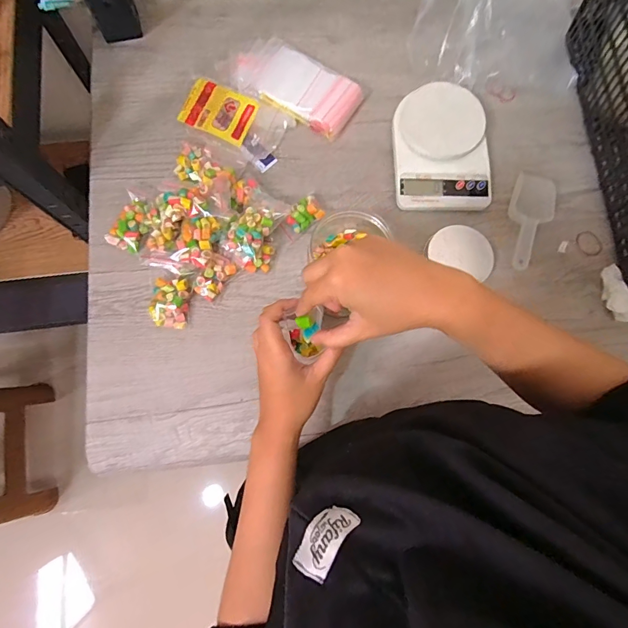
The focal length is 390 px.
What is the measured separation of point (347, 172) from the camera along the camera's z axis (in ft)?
1.795

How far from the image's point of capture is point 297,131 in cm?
54.8

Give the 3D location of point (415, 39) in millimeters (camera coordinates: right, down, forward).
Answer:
(155, -420, 590)

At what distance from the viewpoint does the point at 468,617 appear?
0.486ft

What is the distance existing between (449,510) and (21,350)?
56.08 inches

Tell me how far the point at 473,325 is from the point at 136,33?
2.131 feet

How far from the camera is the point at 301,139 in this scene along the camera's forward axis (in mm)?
547

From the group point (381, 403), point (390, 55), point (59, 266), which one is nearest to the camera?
point (381, 403)

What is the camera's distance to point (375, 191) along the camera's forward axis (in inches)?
21.22

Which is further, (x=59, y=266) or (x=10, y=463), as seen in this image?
(x=10, y=463)

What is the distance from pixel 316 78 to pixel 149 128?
24.8cm

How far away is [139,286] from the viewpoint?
0.493 meters

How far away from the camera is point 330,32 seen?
0.602 m

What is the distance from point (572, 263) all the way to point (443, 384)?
0.249 m

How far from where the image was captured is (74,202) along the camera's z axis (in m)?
0.540

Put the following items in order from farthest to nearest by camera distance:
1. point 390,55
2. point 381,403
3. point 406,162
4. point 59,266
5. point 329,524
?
point 59,266 > point 390,55 > point 406,162 > point 381,403 > point 329,524

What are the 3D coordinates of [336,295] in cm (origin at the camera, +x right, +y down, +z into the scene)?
(1.6, -1.3, 27.2)

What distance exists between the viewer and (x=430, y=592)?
0.158 metres

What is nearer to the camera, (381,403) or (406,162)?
(381,403)

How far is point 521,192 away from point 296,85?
0.349 meters

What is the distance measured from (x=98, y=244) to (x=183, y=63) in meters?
0.299

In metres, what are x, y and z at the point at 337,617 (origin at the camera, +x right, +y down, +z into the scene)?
(0.010, 0.131, 0.167)

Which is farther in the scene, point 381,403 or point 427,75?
point 427,75
